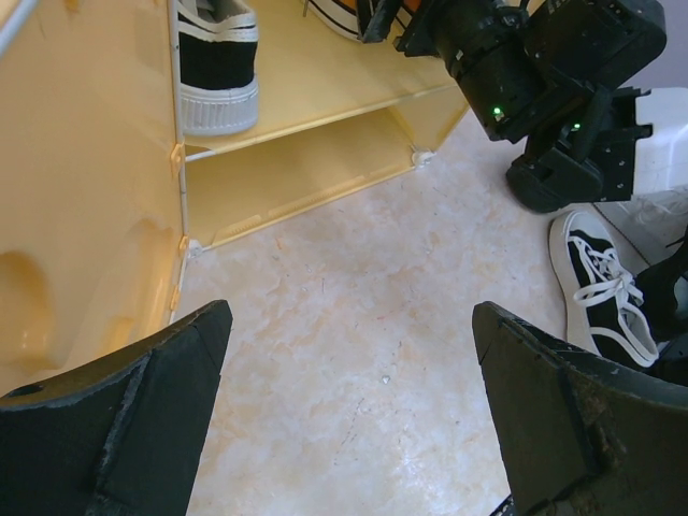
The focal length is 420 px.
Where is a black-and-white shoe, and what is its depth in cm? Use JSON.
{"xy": [605, 319], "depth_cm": 48.7}
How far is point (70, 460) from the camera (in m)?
0.070
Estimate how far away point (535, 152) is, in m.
0.306
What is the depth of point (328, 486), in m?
0.381
